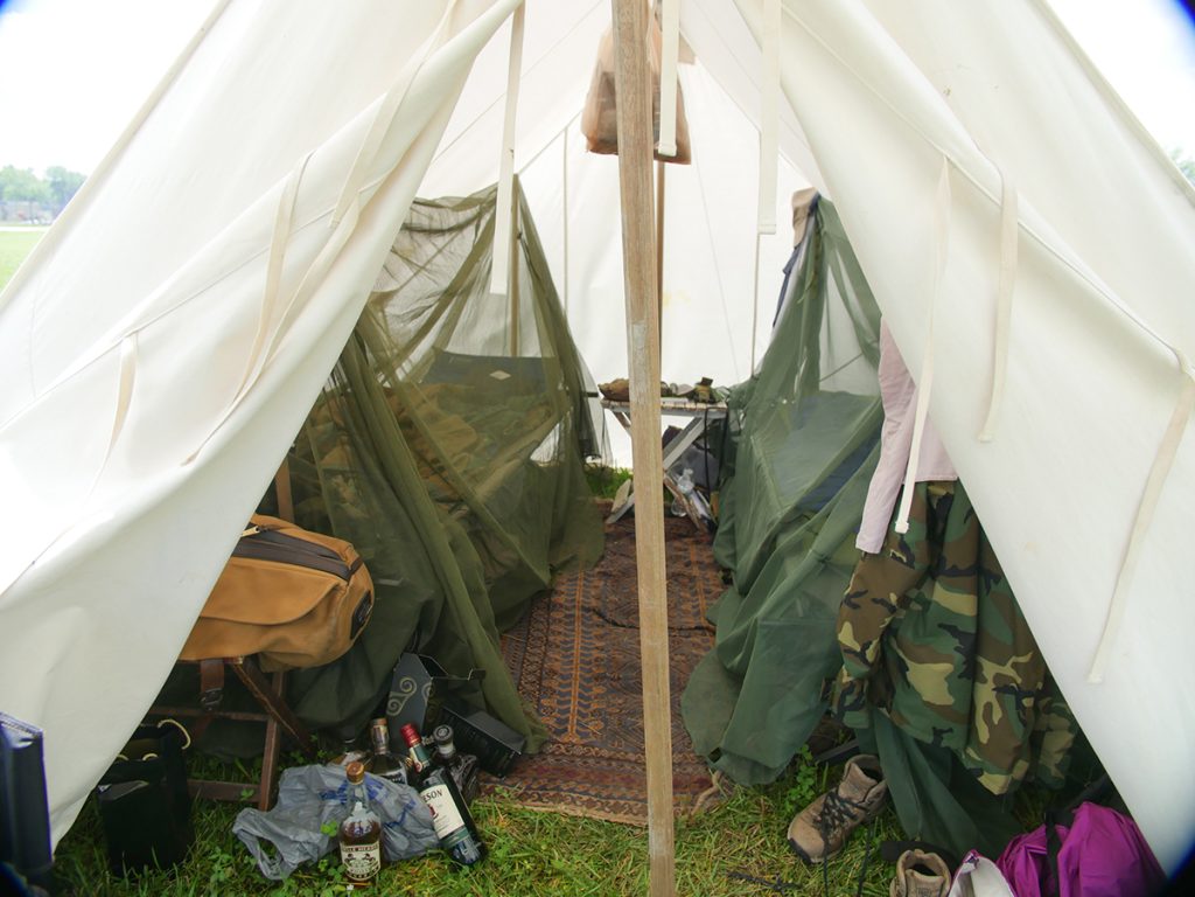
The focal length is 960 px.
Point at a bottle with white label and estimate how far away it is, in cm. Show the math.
Location: (444, 802)
Opposite edges: (404, 727), (474, 862)
Apparent size = √((474 − 404)² + (862 − 727)²) = 152 px
True size ≈ 28.8 cm
Depth = focal length × true size / apparent size = 960 × 28.8 / 152 = 181.9 cm
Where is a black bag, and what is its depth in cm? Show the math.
Location: (147, 800)
Opposite edges: (138, 870), (159, 723)
Apparent size = √((159 − 138)² + (870 − 723)²) = 148 px
True size ≈ 26.4 cm
Depth = focal length × true size / apparent size = 960 × 26.4 / 148 = 171.2 cm
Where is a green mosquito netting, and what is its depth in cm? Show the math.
Location: (791, 515)
Opposite edges: (743, 779), (830, 204)
Apparent size = √((830 − 743)² + (779 − 204)²) = 582 px
True size ≈ 141.0 cm
Depth = focal length × true size / apparent size = 960 × 141.0 / 582 = 232.6 cm
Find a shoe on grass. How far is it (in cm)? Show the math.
Location: (839, 811)
Opposite edges: (797, 855), (879, 760)
Apparent size = √((879 − 797)² + (855 − 760)²) = 125 px
True size ≈ 23.4 cm
Depth = focal length × true size / apparent size = 960 × 23.4 / 125 = 179.7 cm
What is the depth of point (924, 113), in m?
1.215
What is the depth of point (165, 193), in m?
1.379
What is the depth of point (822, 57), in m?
1.259
